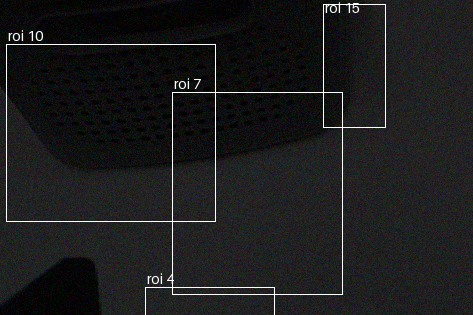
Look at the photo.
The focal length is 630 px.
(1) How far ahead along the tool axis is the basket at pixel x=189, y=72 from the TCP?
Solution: Close to 27.4 centimetres.
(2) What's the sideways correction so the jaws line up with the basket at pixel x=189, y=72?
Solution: 5.6 centimetres left, approximately.
